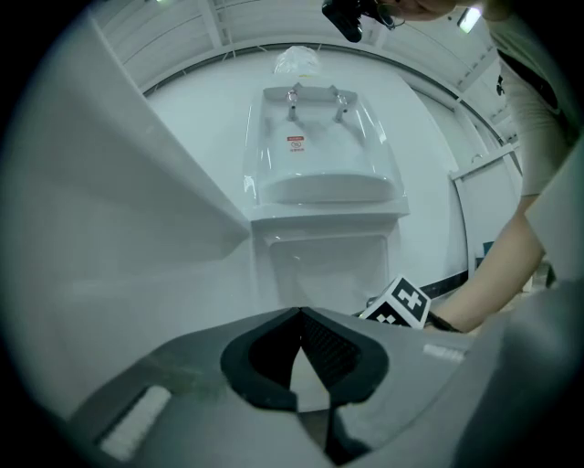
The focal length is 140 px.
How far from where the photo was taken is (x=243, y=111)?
1.575 feet

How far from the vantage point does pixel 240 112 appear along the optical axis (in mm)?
480

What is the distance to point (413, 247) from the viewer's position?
1.416 feet

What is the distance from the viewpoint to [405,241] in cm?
43.4

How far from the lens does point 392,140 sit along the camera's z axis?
46.7 centimetres
